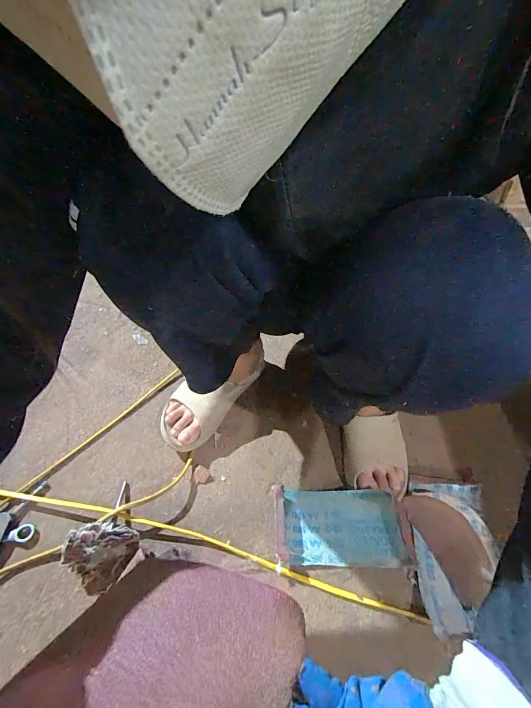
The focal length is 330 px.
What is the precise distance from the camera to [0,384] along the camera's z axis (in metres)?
0.248

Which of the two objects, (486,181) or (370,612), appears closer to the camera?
(486,181)

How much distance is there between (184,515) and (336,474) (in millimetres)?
233

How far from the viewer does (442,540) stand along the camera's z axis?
44.9cm

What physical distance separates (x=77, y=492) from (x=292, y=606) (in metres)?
0.396

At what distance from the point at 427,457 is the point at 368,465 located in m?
0.117

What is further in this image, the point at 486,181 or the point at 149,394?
the point at 149,394

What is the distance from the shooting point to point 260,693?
0.188 metres

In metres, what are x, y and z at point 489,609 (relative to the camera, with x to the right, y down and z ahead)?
(0.131, 0.149, 0.192)

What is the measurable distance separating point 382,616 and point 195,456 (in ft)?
1.052

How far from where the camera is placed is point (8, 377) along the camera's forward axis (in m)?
0.254

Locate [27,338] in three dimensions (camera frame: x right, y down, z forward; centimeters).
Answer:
(-19.5, -1.3, 27.0)

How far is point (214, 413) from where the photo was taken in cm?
53.8

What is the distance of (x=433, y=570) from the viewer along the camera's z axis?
42.9 centimetres

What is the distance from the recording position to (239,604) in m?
0.228

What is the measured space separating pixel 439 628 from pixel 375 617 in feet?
0.237

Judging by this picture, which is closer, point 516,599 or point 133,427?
point 516,599

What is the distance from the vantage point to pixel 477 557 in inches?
16.94

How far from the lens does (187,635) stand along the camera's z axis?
214mm

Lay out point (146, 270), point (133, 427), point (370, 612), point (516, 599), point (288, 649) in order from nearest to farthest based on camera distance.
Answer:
point (516, 599)
point (288, 649)
point (146, 270)
point (370, 612)
point (133, 427)

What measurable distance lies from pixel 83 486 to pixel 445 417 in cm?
59.3

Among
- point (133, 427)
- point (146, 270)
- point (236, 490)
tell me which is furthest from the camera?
point (133, 427)

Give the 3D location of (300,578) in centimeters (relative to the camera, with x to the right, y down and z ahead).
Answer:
(4.5, 28.7, 42.0)
